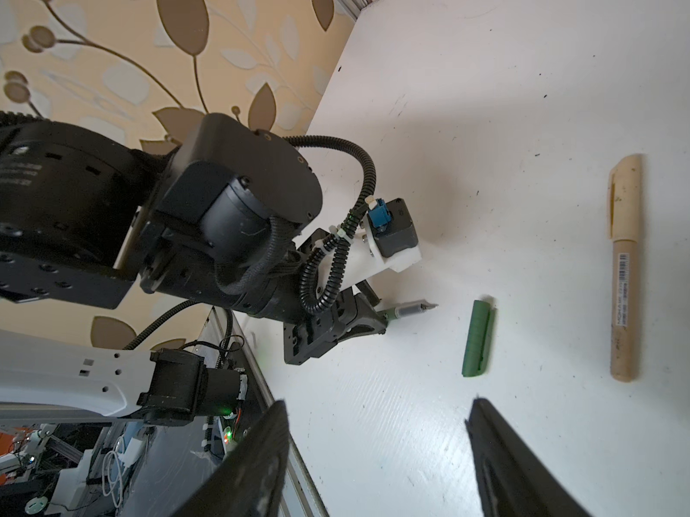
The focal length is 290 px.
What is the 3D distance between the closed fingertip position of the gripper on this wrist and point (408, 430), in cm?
19.2

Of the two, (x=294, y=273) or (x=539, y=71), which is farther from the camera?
(x=539, y=71)

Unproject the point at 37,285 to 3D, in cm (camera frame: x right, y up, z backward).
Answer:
(-15.0, -1.2, -16.4)

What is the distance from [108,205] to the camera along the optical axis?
0.591ft

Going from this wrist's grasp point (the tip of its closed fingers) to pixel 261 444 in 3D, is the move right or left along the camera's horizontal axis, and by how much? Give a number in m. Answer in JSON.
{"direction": "left", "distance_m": 0.033}

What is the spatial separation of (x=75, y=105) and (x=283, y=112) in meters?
0.359

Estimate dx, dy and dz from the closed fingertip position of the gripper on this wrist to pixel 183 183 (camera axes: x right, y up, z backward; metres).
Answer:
(-0.087, 0.082, -0.055)

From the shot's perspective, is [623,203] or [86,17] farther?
[86,17]

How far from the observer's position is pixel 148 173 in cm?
20.2

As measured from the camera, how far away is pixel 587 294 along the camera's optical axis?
0.589 feet

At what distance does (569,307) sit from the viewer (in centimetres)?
18.6

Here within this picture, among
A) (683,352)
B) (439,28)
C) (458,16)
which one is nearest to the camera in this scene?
(683,352)

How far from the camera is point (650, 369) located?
14.7cm

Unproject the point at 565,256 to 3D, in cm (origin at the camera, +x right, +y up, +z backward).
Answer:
(16.4, 0.2, -19.7)

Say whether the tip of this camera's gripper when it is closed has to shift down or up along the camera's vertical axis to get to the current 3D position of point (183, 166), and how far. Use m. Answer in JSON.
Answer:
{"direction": "up", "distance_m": 0.090}

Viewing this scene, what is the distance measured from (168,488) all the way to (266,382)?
0.341 m

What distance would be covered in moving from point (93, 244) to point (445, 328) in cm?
24.8

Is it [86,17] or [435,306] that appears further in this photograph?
[86,17]

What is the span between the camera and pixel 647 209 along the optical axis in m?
0.166

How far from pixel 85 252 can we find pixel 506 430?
20.2 cm

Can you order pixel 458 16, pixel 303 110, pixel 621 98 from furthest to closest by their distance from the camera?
1. pixel 303 110
2. pixel 458 16
3. pixel 621 98

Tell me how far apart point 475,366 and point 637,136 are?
0.196 m

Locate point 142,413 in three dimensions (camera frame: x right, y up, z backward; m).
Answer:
(-0.244, -0.178, -0.394)

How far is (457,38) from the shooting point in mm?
366

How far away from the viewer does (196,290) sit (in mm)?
200

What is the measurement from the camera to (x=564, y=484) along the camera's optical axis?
0.164 m

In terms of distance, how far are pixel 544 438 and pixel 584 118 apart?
0.230 meters
